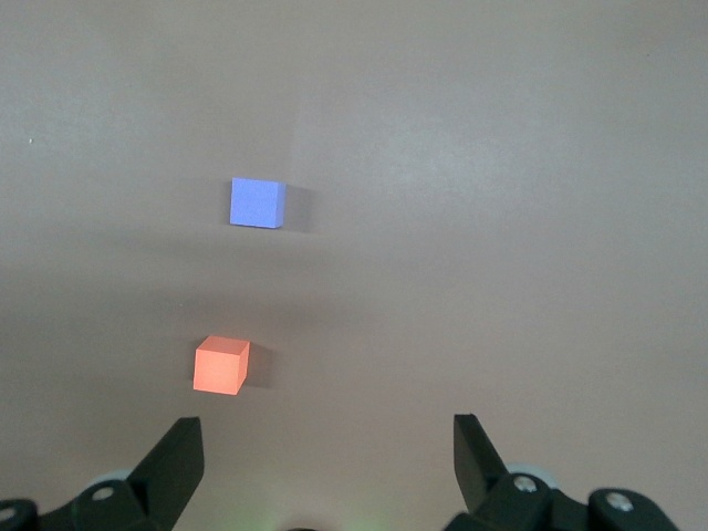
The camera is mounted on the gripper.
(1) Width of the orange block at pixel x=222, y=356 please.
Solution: That'd be about 7.1 cm.
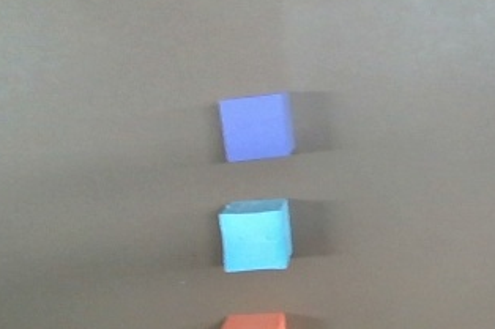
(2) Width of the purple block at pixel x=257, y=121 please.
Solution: That'd be about 6.7 cm.
